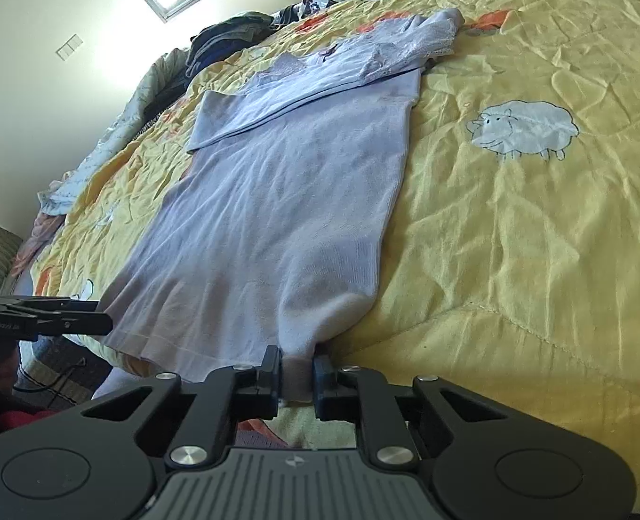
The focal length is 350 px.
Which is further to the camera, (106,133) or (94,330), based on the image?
(106,133)

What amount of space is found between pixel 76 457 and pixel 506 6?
52.9 centimetres

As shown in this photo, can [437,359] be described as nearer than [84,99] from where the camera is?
Yes

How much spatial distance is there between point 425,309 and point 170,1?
8.511 ft

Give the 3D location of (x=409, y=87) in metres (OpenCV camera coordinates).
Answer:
(0.080, -0.150, 0.274)

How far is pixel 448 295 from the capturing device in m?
0.150

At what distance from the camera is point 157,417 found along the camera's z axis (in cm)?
6.5

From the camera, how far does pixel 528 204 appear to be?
153mm

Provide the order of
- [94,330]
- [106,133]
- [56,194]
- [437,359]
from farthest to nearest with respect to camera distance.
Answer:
[106,133] → [56,194] → [94,330] → [437,359]

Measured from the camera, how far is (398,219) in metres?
0.192

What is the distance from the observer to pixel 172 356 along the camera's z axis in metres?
0.211

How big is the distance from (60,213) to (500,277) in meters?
1.395

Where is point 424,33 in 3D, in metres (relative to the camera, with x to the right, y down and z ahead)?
(0.111, -0.229, 0.292)

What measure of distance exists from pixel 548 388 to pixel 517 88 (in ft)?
0.695

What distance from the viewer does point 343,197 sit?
22.6 centimetres

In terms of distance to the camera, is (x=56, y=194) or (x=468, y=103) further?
(x=56, y=194)

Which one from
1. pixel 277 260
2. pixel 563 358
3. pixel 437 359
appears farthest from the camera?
pixel 277 260

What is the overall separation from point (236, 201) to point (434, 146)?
16.8 cm

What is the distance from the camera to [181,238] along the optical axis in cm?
30.9

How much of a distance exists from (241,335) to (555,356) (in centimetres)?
15.9

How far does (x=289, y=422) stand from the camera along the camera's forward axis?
15.4 centimetres

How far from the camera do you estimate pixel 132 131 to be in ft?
3.584

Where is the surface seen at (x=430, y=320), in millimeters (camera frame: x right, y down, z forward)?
(48, 26, 147)
